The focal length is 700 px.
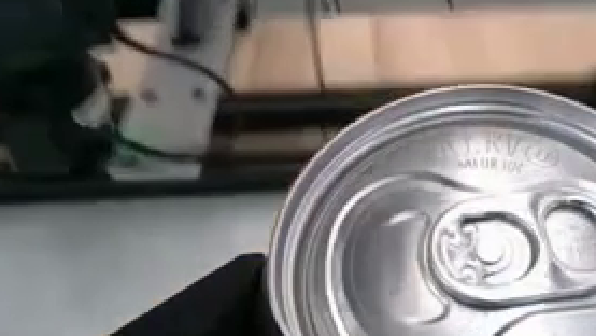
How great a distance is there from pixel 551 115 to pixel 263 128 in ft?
1.101

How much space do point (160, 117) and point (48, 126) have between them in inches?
2.30

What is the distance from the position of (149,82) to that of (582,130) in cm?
36.3

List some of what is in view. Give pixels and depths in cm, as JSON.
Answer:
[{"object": "silver Diet Coke can", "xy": [487, 296], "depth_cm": 8.4}]

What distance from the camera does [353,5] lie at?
2154 millimetres

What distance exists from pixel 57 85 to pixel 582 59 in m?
0.320

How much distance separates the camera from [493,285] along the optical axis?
85 millimetres

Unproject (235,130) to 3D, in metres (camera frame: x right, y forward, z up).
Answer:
(-0.035, 0.428, 0.022)

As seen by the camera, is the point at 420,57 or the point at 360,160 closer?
the point at 360,160

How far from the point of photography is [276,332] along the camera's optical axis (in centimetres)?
8.8

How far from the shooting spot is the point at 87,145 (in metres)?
0.406

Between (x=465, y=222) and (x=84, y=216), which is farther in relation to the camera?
(x=84, y=216)

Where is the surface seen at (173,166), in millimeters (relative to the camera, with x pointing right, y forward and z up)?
(-67, 408, 1)

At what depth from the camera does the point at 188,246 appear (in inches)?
15.58

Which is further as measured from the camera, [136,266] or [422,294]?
[136,266]

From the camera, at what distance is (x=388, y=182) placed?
9.6 cm

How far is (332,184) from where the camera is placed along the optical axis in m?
0.097

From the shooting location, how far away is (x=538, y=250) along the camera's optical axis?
0.086m
